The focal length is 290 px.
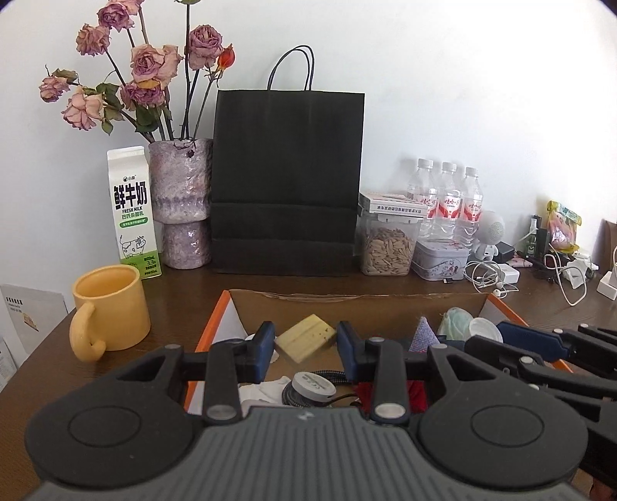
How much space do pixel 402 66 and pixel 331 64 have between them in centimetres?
15.5

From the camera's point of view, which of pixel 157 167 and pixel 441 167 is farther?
pixel 441 167

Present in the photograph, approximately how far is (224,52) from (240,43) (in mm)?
239

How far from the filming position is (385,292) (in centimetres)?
47.3

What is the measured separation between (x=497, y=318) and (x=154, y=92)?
1.821 ft

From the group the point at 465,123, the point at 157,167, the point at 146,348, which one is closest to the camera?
the point at 146,348

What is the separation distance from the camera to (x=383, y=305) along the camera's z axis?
12.31 inches

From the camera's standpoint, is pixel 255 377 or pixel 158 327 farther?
pixel 158 327

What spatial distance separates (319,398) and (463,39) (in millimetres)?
772

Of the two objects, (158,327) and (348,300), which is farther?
(158,327)

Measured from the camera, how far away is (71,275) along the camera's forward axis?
612 millimetres

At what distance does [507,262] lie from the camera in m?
0.604

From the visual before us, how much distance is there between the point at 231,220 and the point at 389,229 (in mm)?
277

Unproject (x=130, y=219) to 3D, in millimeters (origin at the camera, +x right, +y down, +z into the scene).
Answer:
(-293, -62, 411)

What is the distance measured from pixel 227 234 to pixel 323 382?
33.1cm

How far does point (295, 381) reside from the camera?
9.18 inches

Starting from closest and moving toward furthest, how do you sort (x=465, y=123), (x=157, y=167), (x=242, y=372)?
(x=242, y=372), (x=157, y=167), (x=465, y=123)

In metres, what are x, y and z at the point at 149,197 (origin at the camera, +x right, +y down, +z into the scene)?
(-0.264, -0.100, 0.426)

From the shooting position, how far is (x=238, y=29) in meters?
0.445

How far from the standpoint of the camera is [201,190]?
1.538 ft

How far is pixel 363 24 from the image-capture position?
1.488 ft

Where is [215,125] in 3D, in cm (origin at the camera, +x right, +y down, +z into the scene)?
(-15.3, -22.1, 43.0)

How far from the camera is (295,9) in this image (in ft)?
1.427
